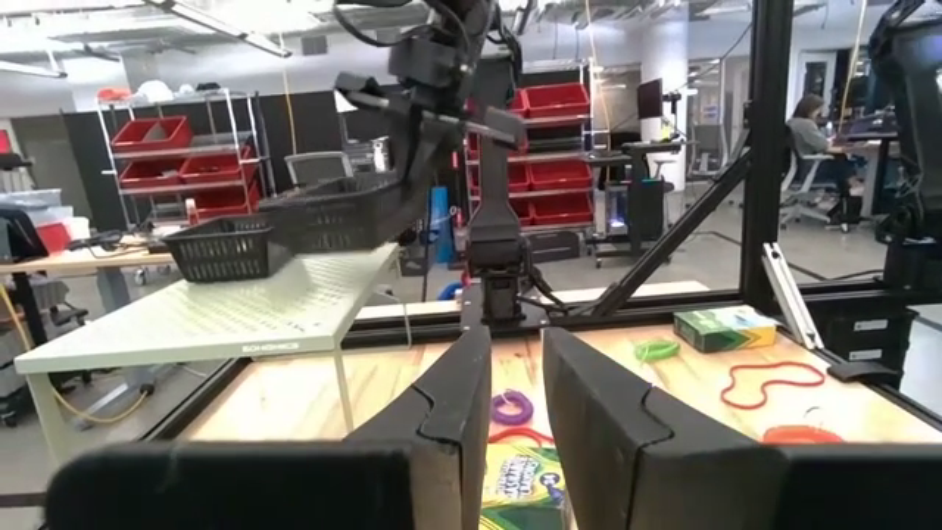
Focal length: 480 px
- Robot, how far forward along the gripper's pointing direction is the basket located at (x=281, y=237) from your fingertips? Round it.
- 36 cm
- Relative to the gripper, is the basket located at (x=281, y=237) on the left?
- yes
